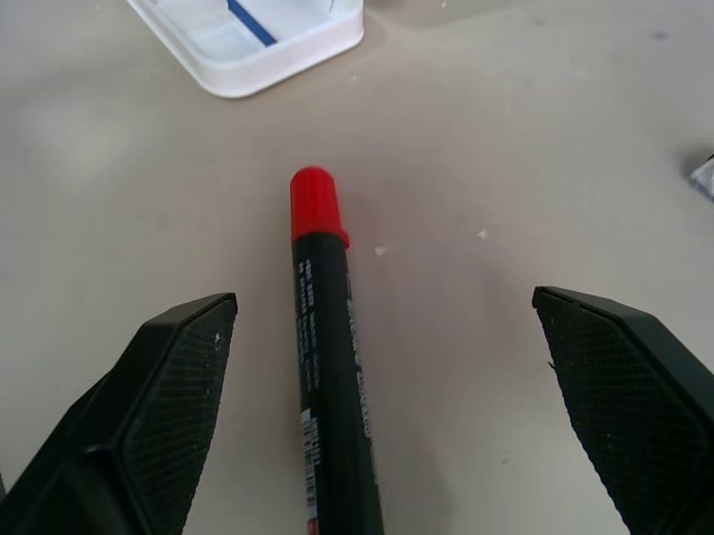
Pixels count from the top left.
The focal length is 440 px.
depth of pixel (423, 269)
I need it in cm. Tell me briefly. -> Measured from the camera, pixel (423, 269) is 15.1 cm away.
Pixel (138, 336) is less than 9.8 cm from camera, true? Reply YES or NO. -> YES
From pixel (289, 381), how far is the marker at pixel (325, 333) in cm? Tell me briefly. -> Taking depth into account, pixel (289, 381) and the marker at pixel (325, 333) are 2.1 cm apart.
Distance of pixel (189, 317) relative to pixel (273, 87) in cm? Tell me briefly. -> The real-world distance between pixel (273, 87) and pixel (189, 317) is approximately 15.0 cm.
